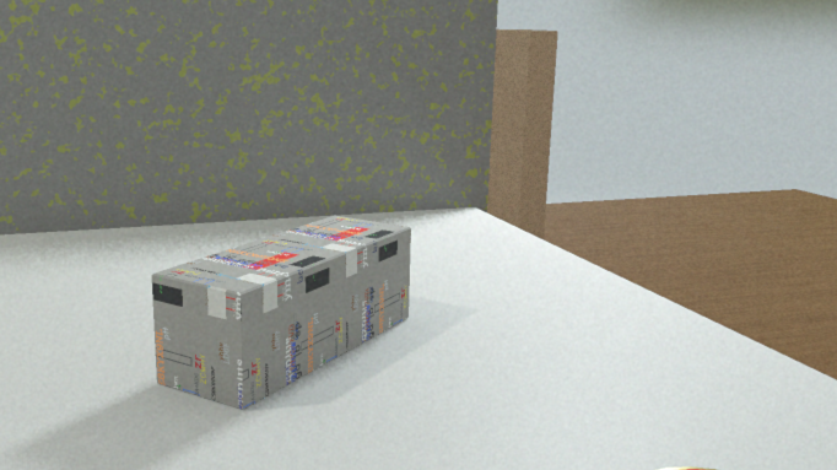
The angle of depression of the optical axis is 14°.
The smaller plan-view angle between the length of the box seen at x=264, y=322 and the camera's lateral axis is 61°.
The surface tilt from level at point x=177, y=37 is 90°.
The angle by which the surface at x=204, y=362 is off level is 90°.
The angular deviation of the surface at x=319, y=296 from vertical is 0°.
